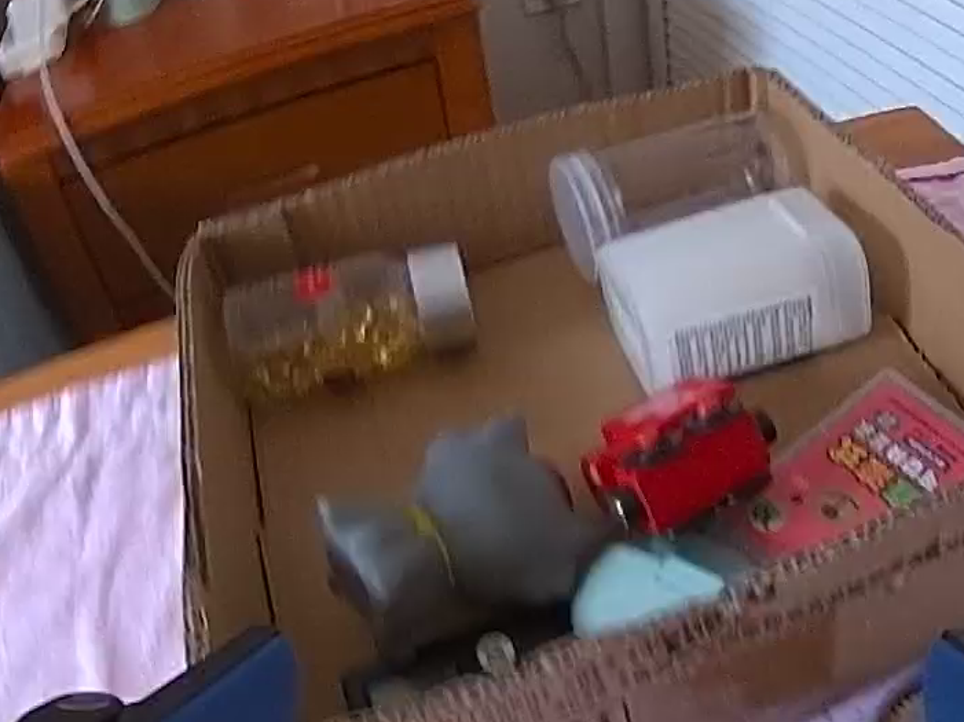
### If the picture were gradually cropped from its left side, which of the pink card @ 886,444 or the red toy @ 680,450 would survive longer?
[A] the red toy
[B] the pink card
[B]

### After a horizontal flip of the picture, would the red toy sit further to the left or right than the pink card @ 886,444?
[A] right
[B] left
[A]

